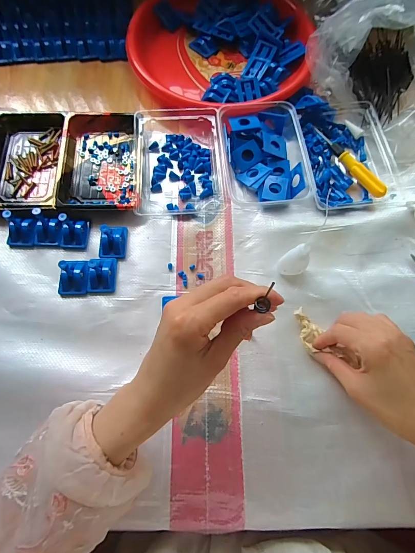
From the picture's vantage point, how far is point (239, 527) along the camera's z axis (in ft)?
1.022

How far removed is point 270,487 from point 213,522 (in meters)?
0.066

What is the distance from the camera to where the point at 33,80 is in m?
0.503

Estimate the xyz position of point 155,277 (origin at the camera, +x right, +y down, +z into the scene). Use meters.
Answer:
(-0.067, 0.000, 0.393)

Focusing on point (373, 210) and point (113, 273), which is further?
point (373, 210)

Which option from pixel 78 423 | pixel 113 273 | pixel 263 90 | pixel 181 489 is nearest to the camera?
pixel 78 423

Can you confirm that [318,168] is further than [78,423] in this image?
Yes

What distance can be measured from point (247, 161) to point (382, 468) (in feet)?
1.322

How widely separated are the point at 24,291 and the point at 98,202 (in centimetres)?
14.9

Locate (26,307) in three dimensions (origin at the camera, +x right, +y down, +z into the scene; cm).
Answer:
(-22.3, 3.8, 37.7)

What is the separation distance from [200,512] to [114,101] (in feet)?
1.875

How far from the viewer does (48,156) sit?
0.447m

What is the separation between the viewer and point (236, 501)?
316 mm

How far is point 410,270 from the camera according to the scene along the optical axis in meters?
0.404

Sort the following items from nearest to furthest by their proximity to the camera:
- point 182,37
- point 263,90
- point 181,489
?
point 181,489
point 263,90
point 182,37

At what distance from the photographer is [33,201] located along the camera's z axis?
0.422 metres

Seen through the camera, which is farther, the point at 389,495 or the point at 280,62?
the point at 280,62

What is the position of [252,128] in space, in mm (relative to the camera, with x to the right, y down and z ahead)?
(66, -215, 442)

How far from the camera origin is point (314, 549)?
12.60 inches

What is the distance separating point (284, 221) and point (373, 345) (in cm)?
20.4

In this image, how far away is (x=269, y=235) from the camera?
415mm

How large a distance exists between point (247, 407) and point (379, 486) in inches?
5.94

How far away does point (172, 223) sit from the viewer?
0.420 meters
